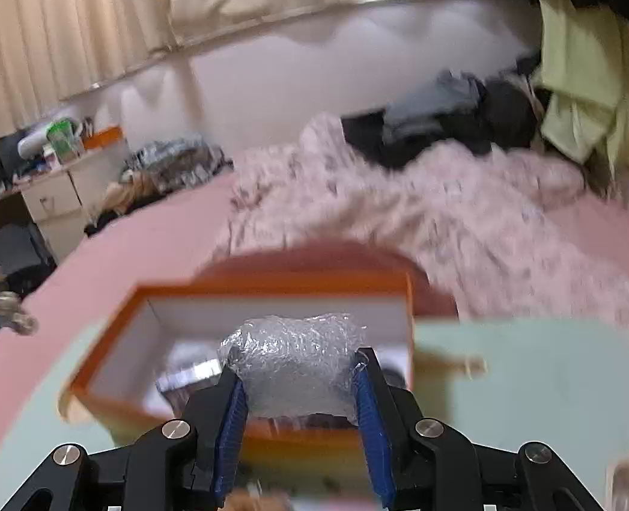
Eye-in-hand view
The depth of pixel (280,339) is 11.6cm.
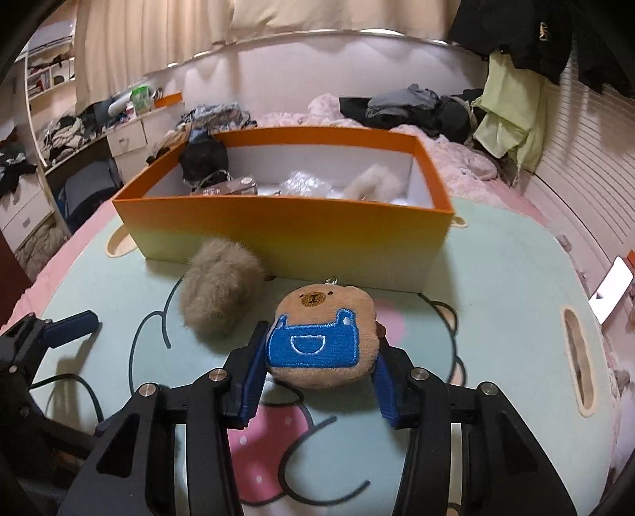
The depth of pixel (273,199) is 11.7cm.
